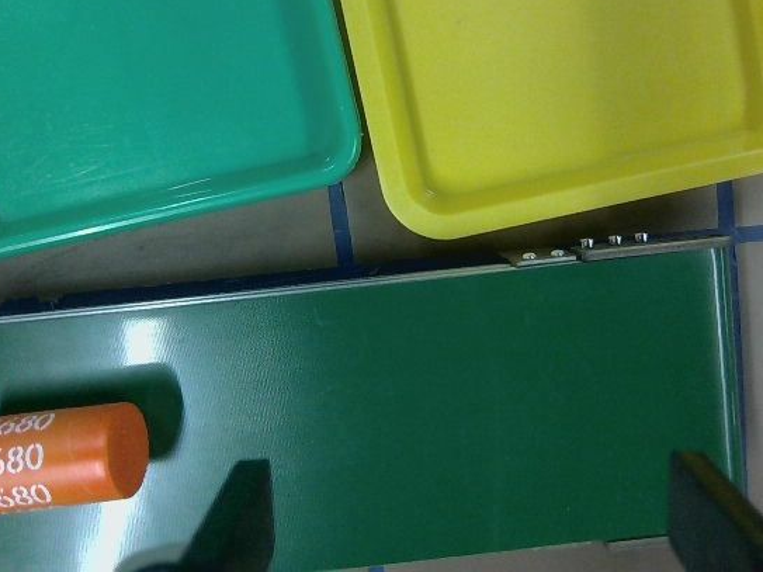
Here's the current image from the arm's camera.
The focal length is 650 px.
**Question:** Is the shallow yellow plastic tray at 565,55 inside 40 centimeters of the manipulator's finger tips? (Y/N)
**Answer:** Y

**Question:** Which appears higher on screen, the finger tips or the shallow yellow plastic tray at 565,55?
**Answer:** In the photo, the shallow yellow plastic tray at 565,55 appears higher than the finger tips.

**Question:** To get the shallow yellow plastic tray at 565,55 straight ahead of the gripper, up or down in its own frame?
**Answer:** For pointing at the shallow yellow plastic tray at 565,55, the required vertical shift in the tool frame is up.

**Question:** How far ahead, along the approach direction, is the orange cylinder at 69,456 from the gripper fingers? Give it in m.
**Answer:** About 0.148 meters.

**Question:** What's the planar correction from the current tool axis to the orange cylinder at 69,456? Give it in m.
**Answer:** The in-plane displacement from the gripper axis to the orange cylinder at 69,456 amounts to 0.180 meters left and 0.066 meters down.

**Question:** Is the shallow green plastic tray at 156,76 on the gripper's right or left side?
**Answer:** For the shallow green plastic tray at 156,76, it's left.

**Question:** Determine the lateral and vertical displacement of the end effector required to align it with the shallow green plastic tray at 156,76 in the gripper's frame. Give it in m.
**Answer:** To center the shallow green plastic tray at 156,76 on the tool axis, the gripper moves 0.167 meters left and 0.126 meters up.

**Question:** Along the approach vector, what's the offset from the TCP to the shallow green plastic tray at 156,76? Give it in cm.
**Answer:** Looks like 24.2 centimeters.

